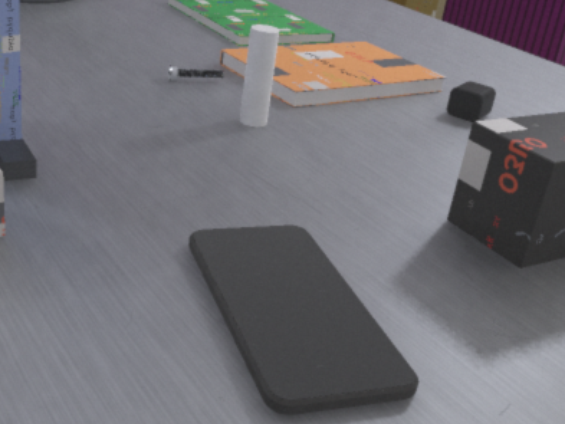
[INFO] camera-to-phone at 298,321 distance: 385 mm
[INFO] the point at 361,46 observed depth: 860 mm
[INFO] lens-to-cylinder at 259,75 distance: 620 mm
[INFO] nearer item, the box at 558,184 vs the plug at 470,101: the box
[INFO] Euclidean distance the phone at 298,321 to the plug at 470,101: 403 mm
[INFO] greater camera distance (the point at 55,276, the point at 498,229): the point at 498,229
